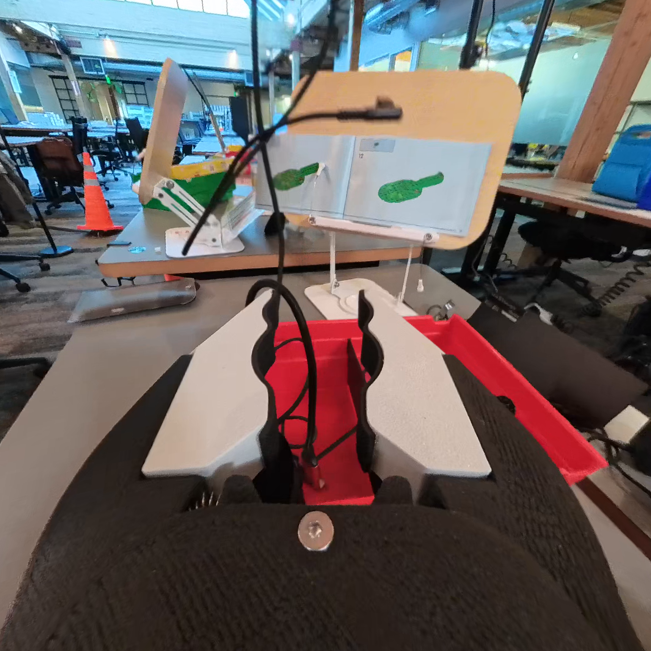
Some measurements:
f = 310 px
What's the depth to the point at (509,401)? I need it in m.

Depth: 0.31 meters.

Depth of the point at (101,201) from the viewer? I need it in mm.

2938 millimeters, roughly.

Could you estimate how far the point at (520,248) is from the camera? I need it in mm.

It's about 3210 millimeters away.

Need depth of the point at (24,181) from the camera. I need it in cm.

Roughly 190 centimeters from the viewpoint.

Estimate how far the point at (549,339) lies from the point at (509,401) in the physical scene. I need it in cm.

It comes to 23 centimeters.

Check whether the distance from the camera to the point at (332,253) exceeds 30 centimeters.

yes

